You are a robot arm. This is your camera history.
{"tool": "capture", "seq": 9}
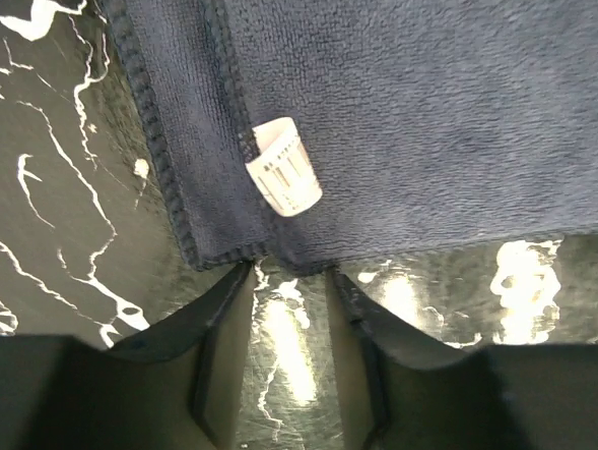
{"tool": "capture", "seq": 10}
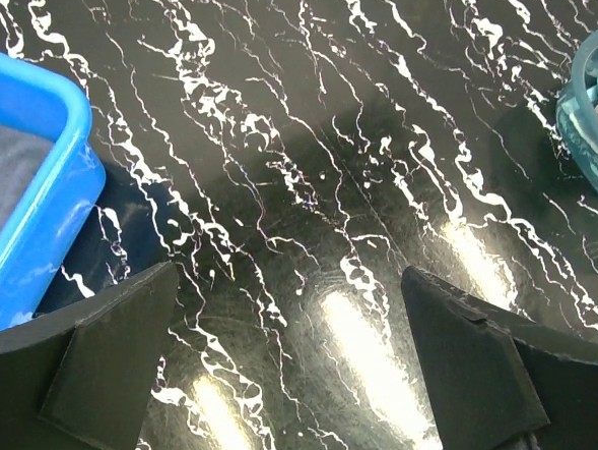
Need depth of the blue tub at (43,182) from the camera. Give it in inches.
11.2 inches
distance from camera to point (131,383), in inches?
4.3 inches
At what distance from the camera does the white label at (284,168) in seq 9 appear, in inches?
4.6 inches
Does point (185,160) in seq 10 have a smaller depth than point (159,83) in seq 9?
no
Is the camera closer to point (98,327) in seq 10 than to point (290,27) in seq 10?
yes
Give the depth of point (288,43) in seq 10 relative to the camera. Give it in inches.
18.5 inches
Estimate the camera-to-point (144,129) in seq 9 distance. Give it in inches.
4.5 inches
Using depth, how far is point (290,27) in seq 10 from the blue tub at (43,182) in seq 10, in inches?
13.1 inches
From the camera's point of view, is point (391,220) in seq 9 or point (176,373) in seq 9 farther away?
point (391,220) in seq 9
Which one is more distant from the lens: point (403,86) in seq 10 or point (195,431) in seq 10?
point (403,86) in seq 10
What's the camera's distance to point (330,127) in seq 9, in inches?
4.6 inches
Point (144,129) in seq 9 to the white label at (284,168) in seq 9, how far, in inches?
1.7 inches
